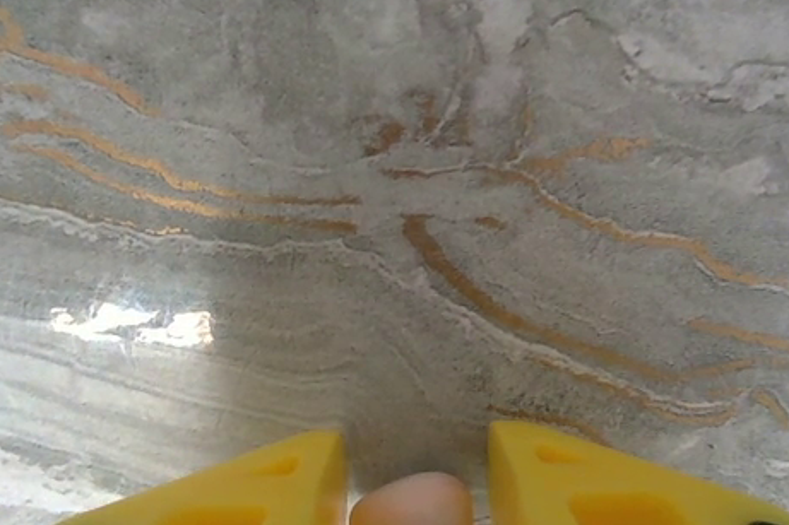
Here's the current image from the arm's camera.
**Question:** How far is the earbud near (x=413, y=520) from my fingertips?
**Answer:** 0.8 cm

